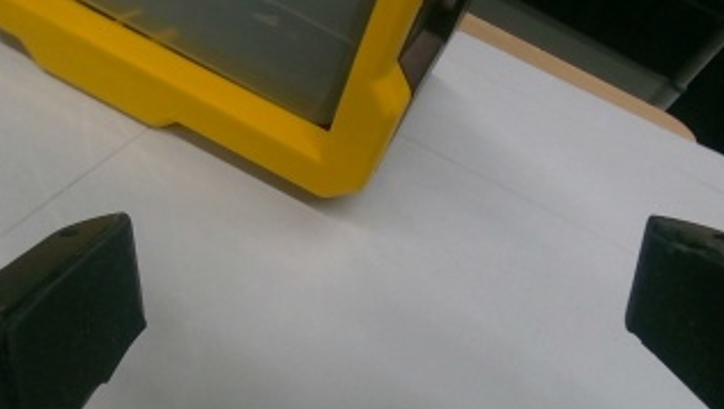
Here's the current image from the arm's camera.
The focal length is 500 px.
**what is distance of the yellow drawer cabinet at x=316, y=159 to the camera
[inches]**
6.3 inches.

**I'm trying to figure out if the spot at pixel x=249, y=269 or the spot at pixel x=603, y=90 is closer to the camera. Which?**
The spot at pixel x=249, y=269.

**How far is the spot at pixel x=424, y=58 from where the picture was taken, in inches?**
6.7 inches.

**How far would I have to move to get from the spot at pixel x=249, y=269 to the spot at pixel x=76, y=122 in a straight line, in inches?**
3.2 inches.

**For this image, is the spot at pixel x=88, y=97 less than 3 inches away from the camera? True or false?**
False.

